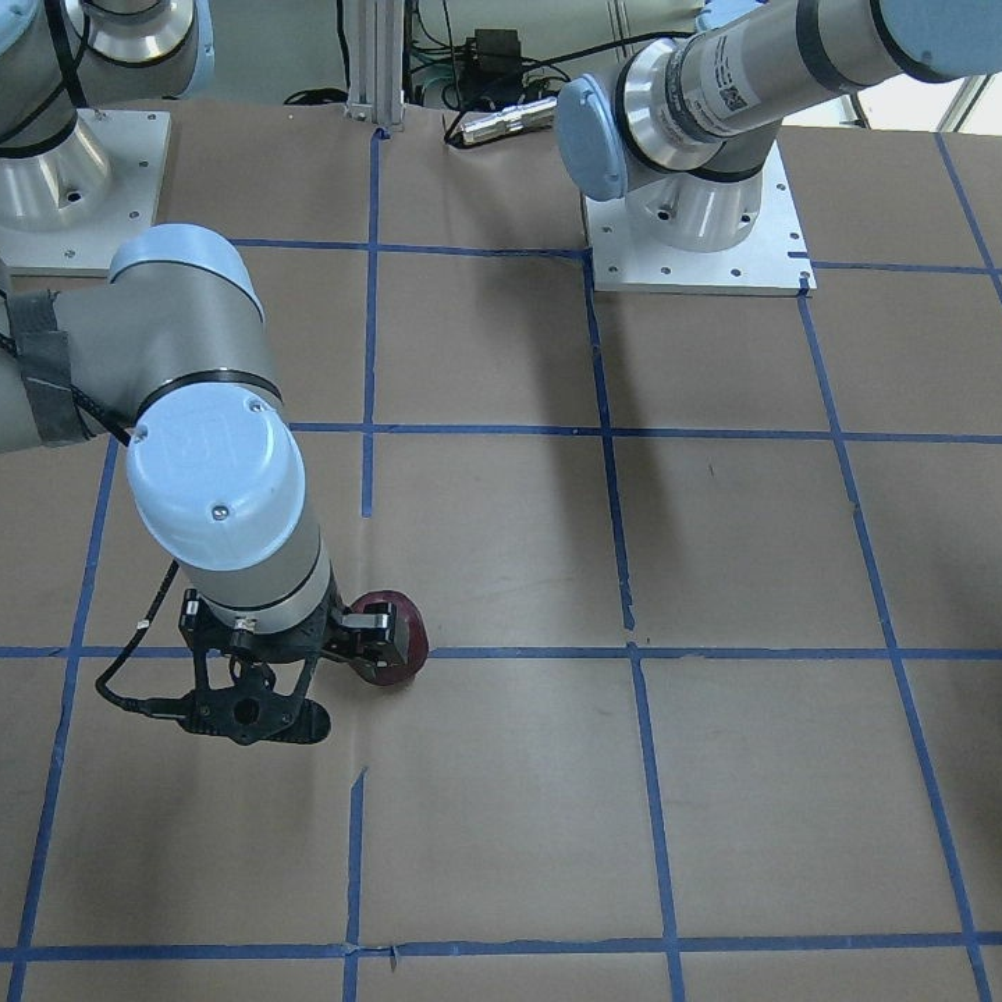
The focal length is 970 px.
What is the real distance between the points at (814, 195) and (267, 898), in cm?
98.7
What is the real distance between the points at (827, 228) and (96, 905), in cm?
103.8
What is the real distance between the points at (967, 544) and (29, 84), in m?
1.007
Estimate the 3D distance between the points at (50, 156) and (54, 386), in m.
0.654
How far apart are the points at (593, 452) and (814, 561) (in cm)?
23.4
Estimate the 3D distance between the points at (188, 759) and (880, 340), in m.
0.830
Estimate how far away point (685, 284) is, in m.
1.084
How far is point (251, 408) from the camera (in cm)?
44.2
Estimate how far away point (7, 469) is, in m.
0.929
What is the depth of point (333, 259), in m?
1.084
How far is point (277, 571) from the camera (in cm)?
49.1
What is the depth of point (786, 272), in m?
1.089
